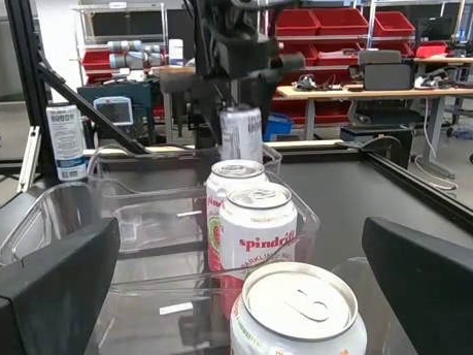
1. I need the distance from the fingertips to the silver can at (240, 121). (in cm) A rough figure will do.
~31 cm
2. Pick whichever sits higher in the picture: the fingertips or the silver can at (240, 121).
the silver can at (240, 121)
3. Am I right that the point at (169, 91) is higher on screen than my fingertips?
yes
